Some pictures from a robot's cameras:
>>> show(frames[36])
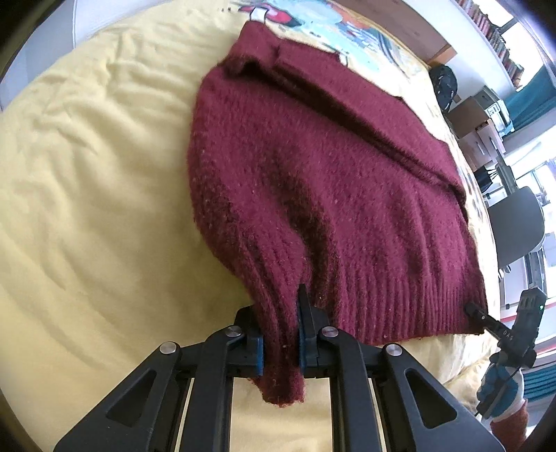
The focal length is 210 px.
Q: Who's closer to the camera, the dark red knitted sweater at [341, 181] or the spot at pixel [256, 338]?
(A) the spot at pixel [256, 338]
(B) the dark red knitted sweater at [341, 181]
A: (A) the spot at pixel [256, 338]
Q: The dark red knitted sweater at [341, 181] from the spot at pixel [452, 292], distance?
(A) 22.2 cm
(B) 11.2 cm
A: (A) 22.2 cm
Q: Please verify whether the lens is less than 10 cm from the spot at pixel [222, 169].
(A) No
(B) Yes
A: (A) No
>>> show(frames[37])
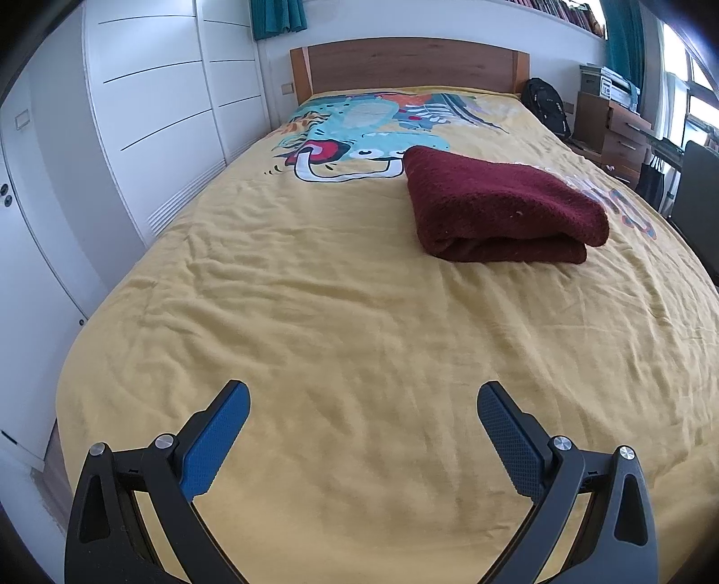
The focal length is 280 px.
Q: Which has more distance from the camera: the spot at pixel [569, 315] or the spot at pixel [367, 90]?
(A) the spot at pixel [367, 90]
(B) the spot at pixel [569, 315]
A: (A) the spot at pixel [367, 90]
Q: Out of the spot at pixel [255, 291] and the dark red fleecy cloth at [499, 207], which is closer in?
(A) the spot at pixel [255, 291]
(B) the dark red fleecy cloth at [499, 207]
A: (B) the dark red fleecy cloth at [499, 207]
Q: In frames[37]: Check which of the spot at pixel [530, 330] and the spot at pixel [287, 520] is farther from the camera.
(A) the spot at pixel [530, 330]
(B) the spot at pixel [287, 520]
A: (A) the spot at pixel [530, 330]
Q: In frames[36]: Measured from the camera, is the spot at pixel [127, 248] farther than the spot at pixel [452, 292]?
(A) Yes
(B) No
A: (B) No
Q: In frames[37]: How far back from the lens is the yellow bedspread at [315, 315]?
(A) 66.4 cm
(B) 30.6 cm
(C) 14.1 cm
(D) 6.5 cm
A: (B) 30.6 cm
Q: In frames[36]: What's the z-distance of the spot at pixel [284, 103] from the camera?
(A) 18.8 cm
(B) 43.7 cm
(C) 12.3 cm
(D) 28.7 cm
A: (A) 18.8 cm
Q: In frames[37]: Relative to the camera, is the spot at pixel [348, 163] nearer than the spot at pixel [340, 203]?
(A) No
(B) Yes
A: (A) No
